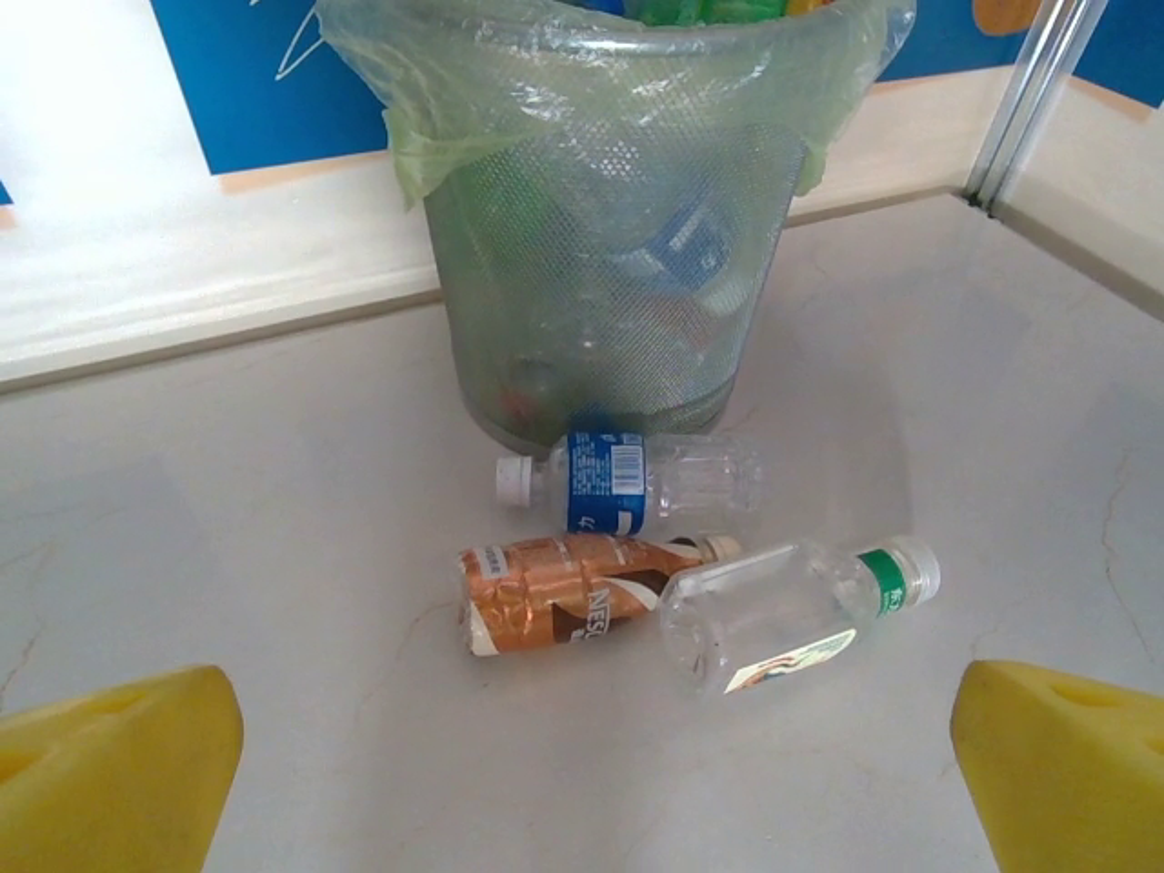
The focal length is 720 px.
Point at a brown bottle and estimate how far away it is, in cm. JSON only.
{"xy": [555, 590], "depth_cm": 36.4}
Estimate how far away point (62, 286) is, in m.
0.52
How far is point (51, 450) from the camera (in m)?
0.49
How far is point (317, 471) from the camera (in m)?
0.49
